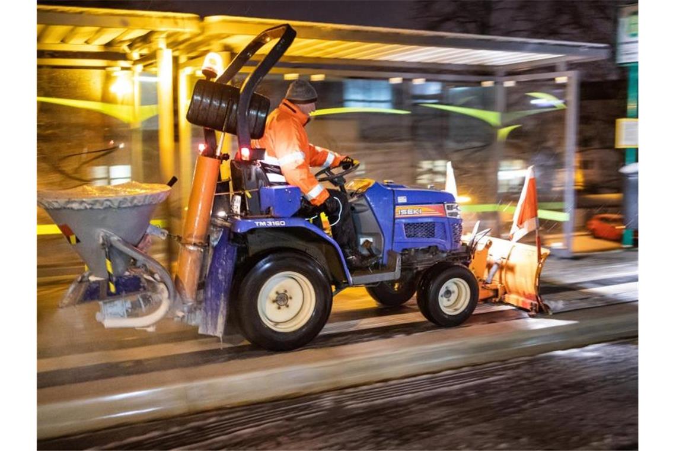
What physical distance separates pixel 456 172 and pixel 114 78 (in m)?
5.64

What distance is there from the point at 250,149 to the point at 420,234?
1875 millimetres

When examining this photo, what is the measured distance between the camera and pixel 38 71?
815 cm

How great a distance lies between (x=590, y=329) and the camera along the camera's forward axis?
21.3ft

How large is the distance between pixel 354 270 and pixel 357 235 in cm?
36

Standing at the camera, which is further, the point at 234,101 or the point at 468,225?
the point at 468,225

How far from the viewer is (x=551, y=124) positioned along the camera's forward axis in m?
11.4

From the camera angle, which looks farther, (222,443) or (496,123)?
(496,123)

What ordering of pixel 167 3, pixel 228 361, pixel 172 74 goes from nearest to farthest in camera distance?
pixel 228 361 → pixel 167 3 → pixel 172 74

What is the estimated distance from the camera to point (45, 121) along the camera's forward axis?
327 inches

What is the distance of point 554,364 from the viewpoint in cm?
582

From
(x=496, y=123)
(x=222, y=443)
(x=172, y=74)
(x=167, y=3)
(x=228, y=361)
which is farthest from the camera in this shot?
(x=496, y=123)

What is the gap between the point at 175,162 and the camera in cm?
912

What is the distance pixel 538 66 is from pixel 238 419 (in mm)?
7626

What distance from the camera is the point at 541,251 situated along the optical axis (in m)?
6.72

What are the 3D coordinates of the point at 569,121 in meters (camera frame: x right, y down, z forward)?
(3.29, -1.47, 9.57)

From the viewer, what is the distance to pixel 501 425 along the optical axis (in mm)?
4559

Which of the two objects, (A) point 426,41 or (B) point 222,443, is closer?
(B) point 222,443

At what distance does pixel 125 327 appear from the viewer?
508 cm

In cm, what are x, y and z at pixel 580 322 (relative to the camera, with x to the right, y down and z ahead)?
(233, 93, 648)

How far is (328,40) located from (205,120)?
266 cm

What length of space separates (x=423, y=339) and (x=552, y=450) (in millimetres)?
1847

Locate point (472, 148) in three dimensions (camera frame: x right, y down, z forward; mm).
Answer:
(2268, -1307, 11367)
